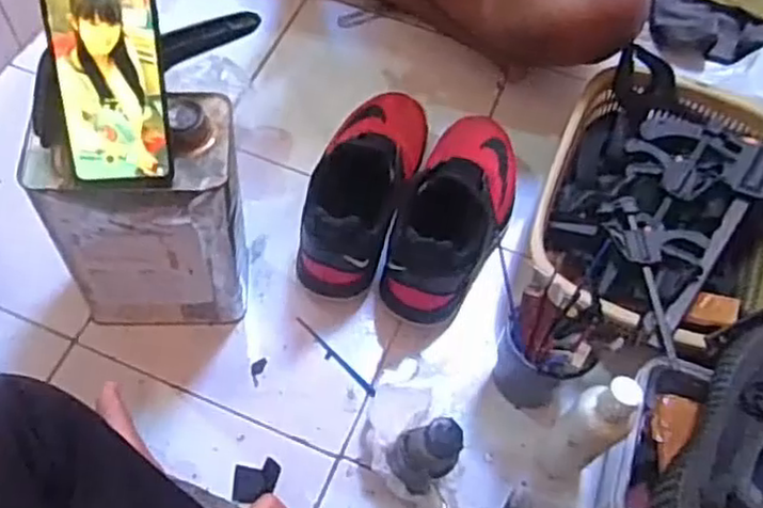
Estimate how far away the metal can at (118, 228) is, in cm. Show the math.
Edges: (170, 93), (170, 324)
True size: about 21.5 cm
Size in the image = 324 - 93 = 231 px
Focal length: about 750 px
Depth = focal length * true size / size in the image = 750 * 21.5 / 231 = 69.8 cm
